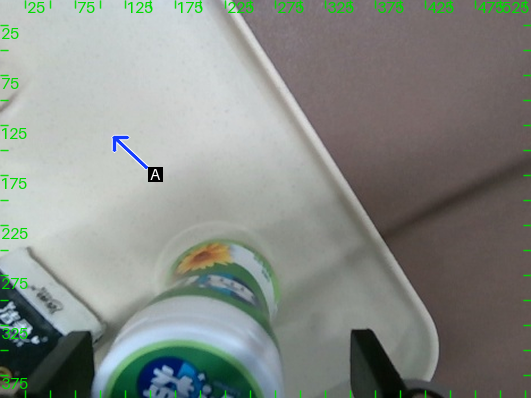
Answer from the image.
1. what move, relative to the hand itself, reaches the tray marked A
left by 5.0 centimetres, then up by 6.9 centimetres, then forward by 4.1 centimetres
